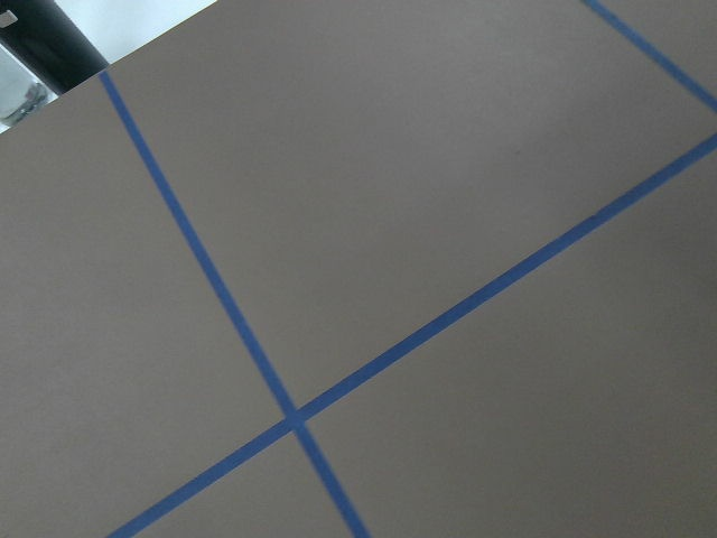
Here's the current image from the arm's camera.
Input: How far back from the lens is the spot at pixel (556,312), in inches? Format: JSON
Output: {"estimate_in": 14.2}
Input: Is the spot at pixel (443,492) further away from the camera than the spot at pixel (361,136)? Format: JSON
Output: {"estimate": false}
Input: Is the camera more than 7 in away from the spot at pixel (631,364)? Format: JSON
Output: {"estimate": true}
